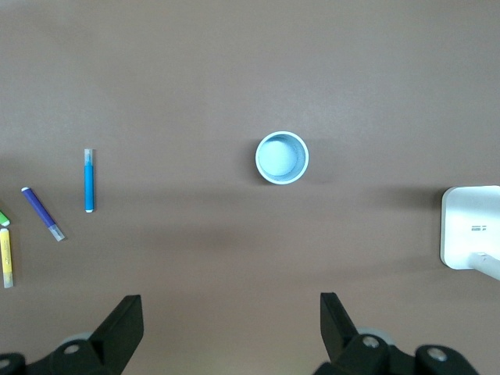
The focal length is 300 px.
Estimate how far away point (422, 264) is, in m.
0.623
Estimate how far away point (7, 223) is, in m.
0.639
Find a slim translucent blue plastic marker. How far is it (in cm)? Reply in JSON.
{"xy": [26, 191], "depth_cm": 62.6}
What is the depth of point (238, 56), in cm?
58.4
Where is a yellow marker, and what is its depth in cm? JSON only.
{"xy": [4, 232], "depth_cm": 64.1}
